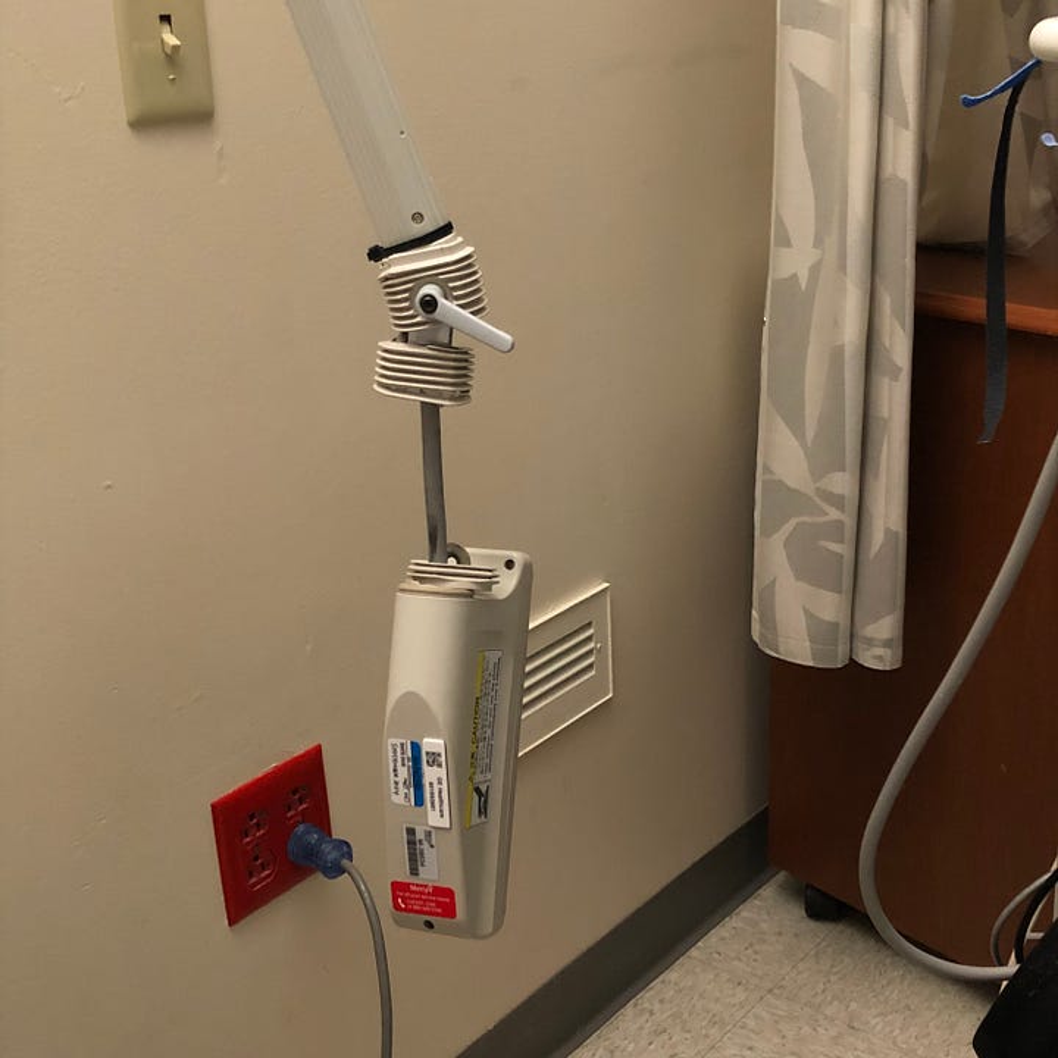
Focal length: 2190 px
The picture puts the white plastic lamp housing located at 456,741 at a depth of 1.26 meters.
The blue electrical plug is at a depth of 1.76 meters.
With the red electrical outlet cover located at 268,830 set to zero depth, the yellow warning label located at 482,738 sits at -0.46 meters.
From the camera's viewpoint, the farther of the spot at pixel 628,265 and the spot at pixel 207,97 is the spot at pixel 628,265.
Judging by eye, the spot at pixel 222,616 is 1.66 meters from the camera.
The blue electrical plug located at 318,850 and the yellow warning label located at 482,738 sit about 0.52 meters from each other.
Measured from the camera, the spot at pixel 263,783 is 1.72 meters away.
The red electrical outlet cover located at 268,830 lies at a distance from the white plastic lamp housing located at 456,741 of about 0.53 meters.
